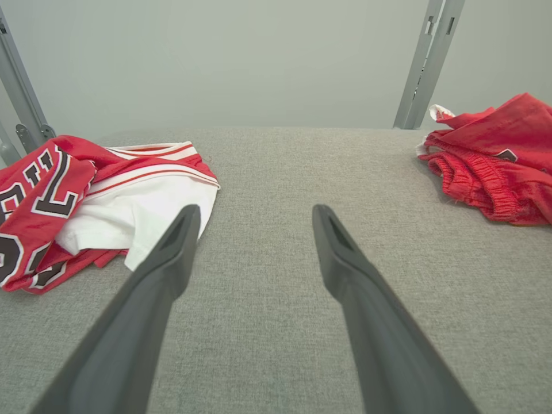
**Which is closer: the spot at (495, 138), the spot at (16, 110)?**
the spot at (495, 138)

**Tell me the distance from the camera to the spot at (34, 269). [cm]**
18.3 centimeters

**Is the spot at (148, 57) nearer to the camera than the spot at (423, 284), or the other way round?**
the spot at (423, 284)

